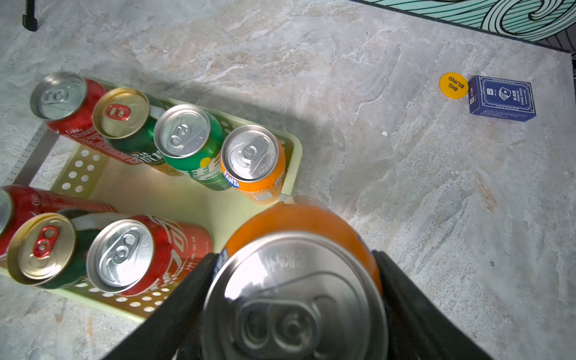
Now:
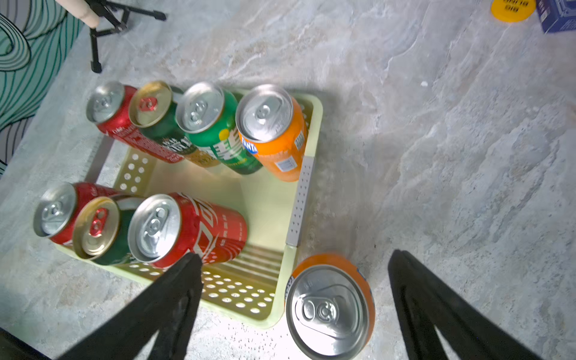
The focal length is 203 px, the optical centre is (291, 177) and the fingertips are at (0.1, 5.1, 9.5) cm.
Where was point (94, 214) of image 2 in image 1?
[40, 231]
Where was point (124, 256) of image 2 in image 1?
[77, 279]
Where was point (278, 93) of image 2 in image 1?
[266, 135]
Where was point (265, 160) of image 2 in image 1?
[244, 192]
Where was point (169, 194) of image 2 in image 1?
[138, 218]
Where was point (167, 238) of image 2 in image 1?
[136, 268]
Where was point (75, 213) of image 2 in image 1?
[11, 226]
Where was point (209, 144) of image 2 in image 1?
[187, 169]
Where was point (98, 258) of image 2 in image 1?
[44, 283]
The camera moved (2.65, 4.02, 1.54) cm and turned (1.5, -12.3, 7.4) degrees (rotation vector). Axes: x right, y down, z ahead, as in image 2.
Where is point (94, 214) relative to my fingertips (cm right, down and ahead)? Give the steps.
Match in image 1: (40, 231)
Lens distortion: small
Without the rotation = (40, 231) rotated by (-1.5, 12.3, -7.4) degrees = (134, 249)
Shift in x = 134 − 94 = 40 px
Pixels from centre = 134 − 291 = -157 px
Depth = (focal length × move right − pixels from centre × move ahead) / shift = (203 × 2.65 − (-157) × 1.54) / 40 = (537.95 − (-241.78)) / 40 = 779.73 / 40 = 19.5 cm
Right of the camera ≈ -19.1 cm
Down from the camera ≈ 3.3 cm
From the fingertips = (right, down, depth) − fingertips = (-19.1, 3.3, 19.5) − (0.1, 5.1, 9.5) = (-19.2, -1.8, 10.0) cm
Would closing now pinch that exact spot? no
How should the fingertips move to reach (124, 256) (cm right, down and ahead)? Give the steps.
Match in image 1: (77, 279)
Lens distortion: small
Without the rotation = (77, 279) rotated by (-1.5, 12.3, -7.4) degrees = (163, 289)
Shift in x = 163 − 124 = 39 px
Pixels from centre = 163 − 291 = -128 px
Depth = (focal length × move right − pixels from centre × move ahead) / shift = (203 × 2.65 − (-128) × 1.54) / 39 = (537.95 − (-197.12)) / 39 = 735.07 / 39 = 18.8 cm
Right of the camera ≈ -15.6 cm
Down from the camera ≈ 6.8 cm
From the fingertips = (right, down, depth) − fingertips = (-15.6, 6.8, 18.8) − (0.1, 5.1, 9.5) = (-15.7, 1.7, 9.3) cm
Would closing now pinch that exact spot? no
